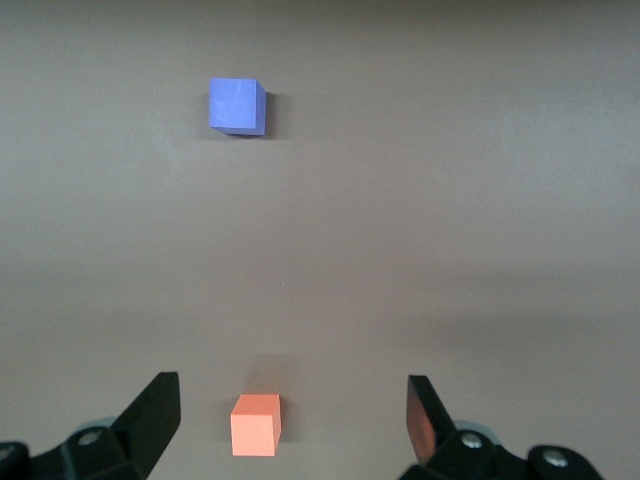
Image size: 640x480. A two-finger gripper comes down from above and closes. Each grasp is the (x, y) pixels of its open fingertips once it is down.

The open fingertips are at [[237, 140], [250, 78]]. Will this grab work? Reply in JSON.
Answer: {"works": true}

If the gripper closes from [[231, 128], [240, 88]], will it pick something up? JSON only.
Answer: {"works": false, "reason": "too_narrow"}

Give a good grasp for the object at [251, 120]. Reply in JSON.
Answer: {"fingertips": [[207, 119], [270, 98]]}

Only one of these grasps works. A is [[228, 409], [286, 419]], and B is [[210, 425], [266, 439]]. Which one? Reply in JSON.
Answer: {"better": "A", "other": "finger_hits_object"}

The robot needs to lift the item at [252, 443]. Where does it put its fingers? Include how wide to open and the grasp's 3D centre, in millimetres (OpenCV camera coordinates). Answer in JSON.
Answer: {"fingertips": [[229, 414], [285, 414]], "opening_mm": 83, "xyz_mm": [-97, 258, 573]}

